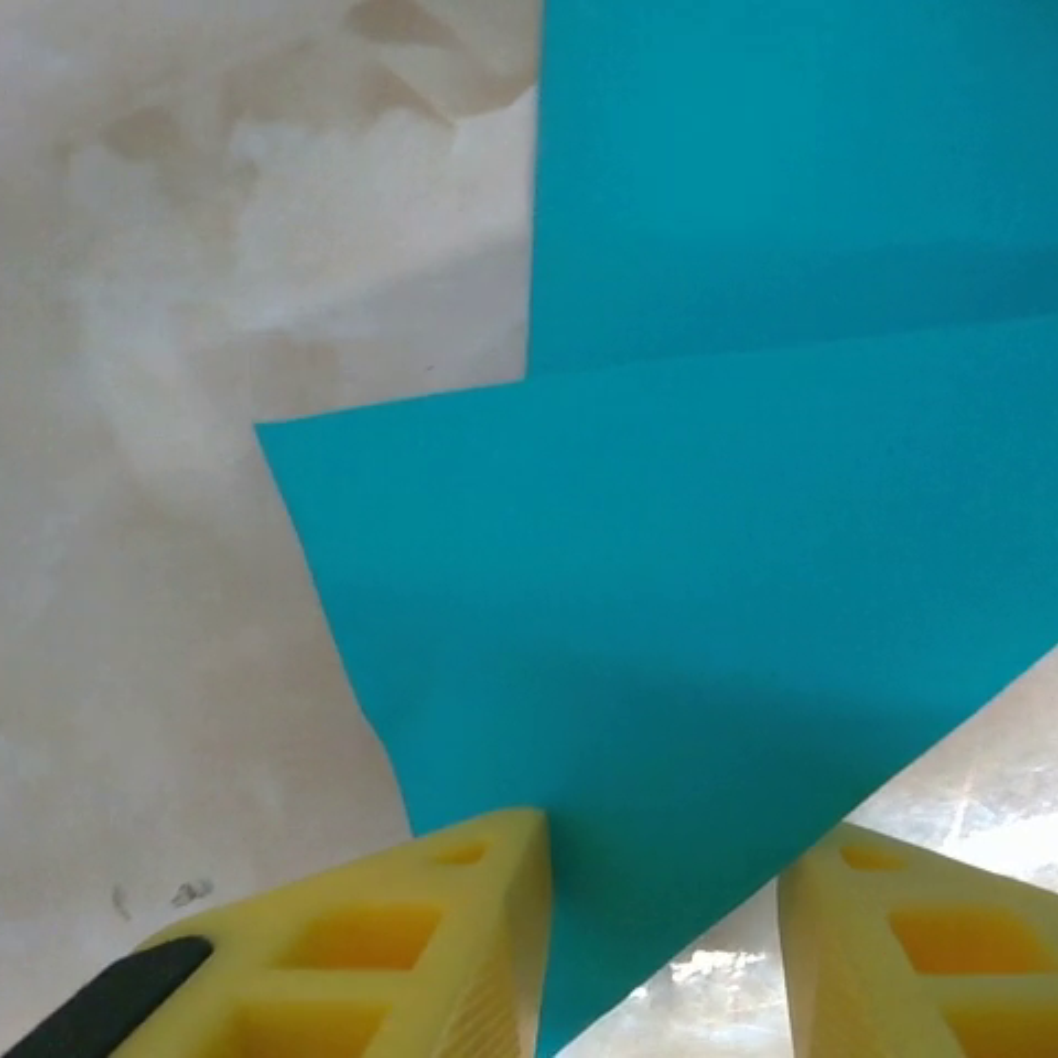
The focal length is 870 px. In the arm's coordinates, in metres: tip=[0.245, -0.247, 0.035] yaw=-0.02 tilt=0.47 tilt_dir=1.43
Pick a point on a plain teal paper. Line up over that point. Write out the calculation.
Plain teal paper: at (666, 605)
Spot straight below the gripper: (666, 849)
Error right in the image ~ 0.000 m
Error up in the image ~ 0.026 m
Image right, in the arm's axes = (cos(yaw), sin(yaw)) = (cos(-0.02), sin(-0.02)) = (1.000, -0.020)
Image up, in the arm's axes = (-sin(yaw), cos(yaw)) = (0.020, 1.000)
Move = error right * image right + error up * image up = 0.000 * (1.000, -0.020) + 0.026 * (0.020, 1.000) = (0.001, 0.026) m
Target = tip + move = (0.245, -0.247) + (0.001, 0.026) = (0.246, -0.221) m
Distance to move = sqrt(0.001**2 + 0.026**2) = 0.026 m
Lined up before moving (within 0.02 m)? 0.026 >= 0.02, so no
